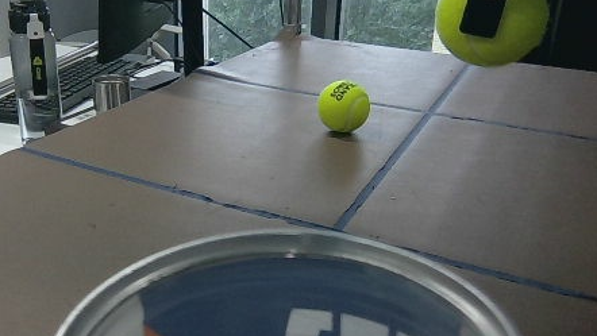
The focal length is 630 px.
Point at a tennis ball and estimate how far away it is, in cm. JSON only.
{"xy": [342, 101], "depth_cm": 78.3}
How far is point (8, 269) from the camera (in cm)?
51.1
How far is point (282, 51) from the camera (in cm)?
124.1
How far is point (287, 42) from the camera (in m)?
1.32
